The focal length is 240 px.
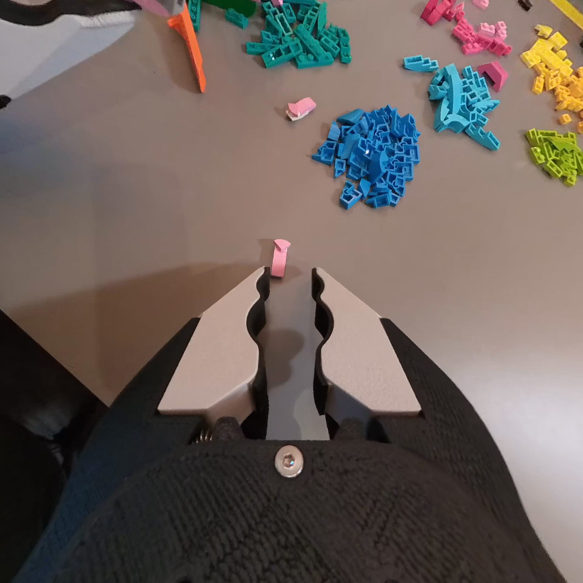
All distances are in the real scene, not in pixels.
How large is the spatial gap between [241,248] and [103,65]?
156mm

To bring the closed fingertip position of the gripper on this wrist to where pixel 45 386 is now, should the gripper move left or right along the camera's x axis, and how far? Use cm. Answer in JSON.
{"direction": "left", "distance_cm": 22.2}

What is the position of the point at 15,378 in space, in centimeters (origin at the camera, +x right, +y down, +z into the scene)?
(-23.5, 7.4, 20.8)

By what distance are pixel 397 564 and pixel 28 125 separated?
0.822ft

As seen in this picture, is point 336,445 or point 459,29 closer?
point 336,445

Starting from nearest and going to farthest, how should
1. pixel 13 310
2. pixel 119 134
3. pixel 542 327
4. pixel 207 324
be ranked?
pixel 207 324 < pixel 13 310 < pixel 119 134 < pixel 542 327

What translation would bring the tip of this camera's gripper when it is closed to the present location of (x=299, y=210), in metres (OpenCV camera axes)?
(0.006, -0.043, 0.016)

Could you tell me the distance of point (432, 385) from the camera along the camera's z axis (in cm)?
7.0

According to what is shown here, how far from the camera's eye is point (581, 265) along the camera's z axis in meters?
0.207

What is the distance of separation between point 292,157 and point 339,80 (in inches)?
3.44

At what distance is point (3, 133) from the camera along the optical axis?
0.144 m

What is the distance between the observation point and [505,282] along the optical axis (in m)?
0.189

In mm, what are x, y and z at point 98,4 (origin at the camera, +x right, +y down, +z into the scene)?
(-71, -106, 90)

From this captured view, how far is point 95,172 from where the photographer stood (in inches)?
5.88

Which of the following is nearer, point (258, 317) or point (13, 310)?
point (258, 317)

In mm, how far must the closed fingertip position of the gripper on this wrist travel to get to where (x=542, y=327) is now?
199

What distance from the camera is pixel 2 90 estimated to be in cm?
9.6

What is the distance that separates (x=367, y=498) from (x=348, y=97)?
25.1cm

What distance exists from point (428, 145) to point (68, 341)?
0.936 feet

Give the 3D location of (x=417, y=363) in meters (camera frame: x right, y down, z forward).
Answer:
(0.039, 0.022, 0.076)

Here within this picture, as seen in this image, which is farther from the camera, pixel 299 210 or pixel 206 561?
pixel 299 210

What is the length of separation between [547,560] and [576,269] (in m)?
0.263

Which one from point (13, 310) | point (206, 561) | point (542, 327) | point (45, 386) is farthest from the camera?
point (45, 386)

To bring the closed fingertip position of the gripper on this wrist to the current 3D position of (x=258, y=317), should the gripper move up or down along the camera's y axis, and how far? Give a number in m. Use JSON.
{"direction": "down", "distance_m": 0.024}

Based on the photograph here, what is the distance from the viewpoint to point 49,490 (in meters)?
0.159

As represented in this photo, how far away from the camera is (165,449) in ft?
0.182

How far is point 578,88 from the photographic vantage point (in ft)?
0.794
